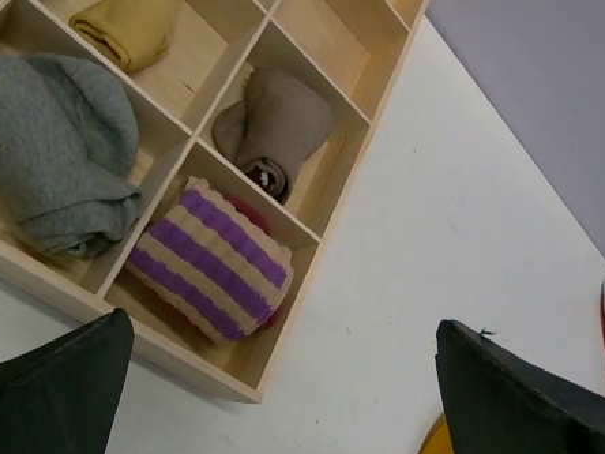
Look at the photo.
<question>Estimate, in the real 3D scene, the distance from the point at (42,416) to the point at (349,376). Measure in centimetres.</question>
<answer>Around 34.2cm.</answer>
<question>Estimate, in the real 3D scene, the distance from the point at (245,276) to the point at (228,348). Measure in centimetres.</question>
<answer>Around 7.8cm.</answer>
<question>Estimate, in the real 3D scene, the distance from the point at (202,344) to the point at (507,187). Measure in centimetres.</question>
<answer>Around 42.6cm.</answer>
